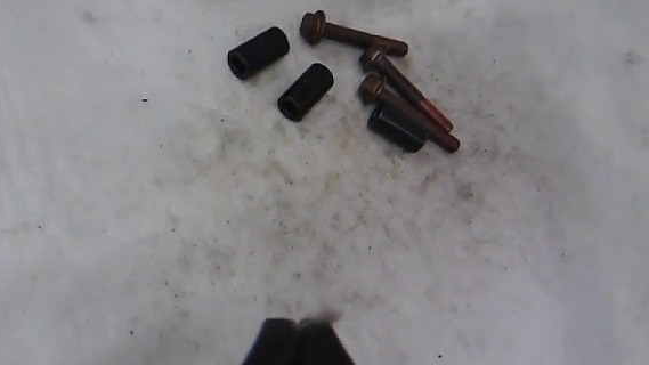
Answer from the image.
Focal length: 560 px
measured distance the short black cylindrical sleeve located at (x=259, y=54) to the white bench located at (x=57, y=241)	14.7 centimeters
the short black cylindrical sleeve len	3.8 centimeters
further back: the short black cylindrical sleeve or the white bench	the short black cylindrical sleeve
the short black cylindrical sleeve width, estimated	1.8 centimeters
